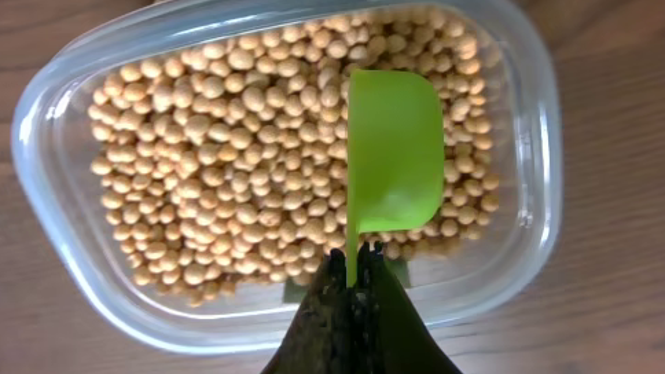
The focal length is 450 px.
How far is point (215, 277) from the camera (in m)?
0.170
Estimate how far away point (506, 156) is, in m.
0.149
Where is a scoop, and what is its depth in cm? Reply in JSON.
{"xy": [395, 109], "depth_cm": 10.8}
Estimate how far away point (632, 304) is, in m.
0.240
